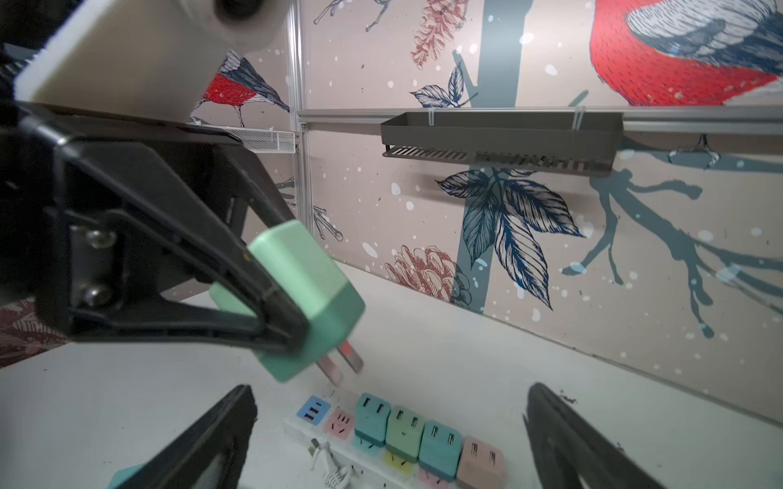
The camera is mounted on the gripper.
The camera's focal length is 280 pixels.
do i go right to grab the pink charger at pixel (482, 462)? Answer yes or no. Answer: yes
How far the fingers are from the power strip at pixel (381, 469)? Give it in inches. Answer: 11.4 inches away.
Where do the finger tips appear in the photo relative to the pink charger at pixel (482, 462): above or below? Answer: In the photo, the finger tips are above the pink charger at pixel (482, 462).
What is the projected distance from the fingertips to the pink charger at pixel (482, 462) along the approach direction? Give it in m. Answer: 0.090 meters.
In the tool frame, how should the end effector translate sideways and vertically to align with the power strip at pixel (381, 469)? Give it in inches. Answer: Aligning the claw with the power strip at pixel (381, 469) in gripper coordinates takes 0.3 inches to the left and 10.6 inches down.
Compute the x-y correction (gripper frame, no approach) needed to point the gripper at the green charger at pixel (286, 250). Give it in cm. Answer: It's 3.5 centimeters to the left and 4.2 centimeters up in the gripper's frame.
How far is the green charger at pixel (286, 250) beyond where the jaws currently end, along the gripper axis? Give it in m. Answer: 0.022 meters.
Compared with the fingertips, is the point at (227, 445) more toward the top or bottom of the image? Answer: The point at (227, 445) is closer to the bottom edge than the fingertips.
